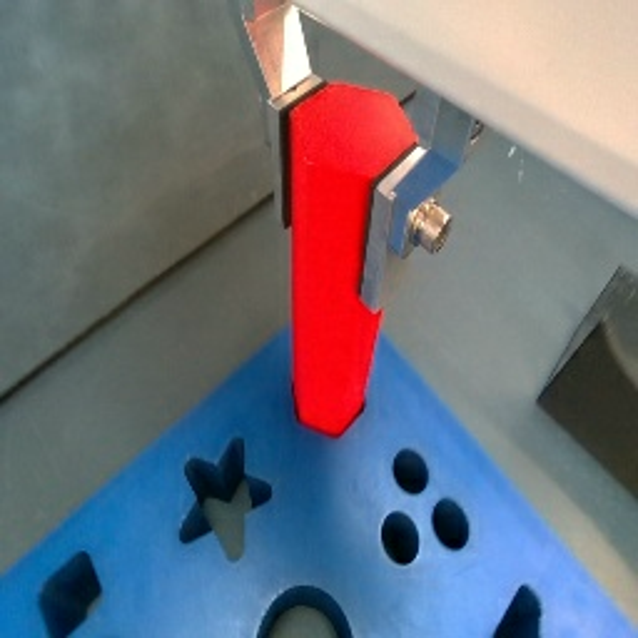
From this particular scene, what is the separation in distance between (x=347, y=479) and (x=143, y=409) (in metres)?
0.15

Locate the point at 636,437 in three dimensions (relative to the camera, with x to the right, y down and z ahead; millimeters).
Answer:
(198, 53, 235)

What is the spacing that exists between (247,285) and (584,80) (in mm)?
273

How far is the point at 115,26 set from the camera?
273mm

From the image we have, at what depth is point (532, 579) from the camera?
0.594ft

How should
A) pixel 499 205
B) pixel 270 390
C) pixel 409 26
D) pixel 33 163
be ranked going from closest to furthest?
pixel 409 26 → pixel 270 390 → pixel 33 163 → pixel 499 205

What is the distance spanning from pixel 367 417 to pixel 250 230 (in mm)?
184

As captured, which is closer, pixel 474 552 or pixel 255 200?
pixel 474 552

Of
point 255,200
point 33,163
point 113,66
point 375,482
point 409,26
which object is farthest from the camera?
point 255,200

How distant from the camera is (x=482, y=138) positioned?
42.9 cm

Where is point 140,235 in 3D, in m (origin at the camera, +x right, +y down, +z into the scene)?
(-0.132, -0.050, 0.300)

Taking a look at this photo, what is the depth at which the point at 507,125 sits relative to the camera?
0.07 meters

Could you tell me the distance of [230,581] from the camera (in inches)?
6.86

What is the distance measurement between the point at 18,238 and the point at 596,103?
0.31 m

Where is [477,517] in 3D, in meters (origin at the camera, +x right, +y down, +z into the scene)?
(0.083, 0.073, 0.193)

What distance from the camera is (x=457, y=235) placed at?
35.7cm

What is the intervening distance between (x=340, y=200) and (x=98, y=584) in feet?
0.62

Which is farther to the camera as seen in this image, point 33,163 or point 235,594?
point 33,163

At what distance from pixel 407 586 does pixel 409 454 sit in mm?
50

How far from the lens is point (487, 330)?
1.016 feet

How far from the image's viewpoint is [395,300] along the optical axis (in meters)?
0.32

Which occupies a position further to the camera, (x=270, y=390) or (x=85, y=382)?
(x=85, y=382)

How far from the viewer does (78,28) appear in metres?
0.26
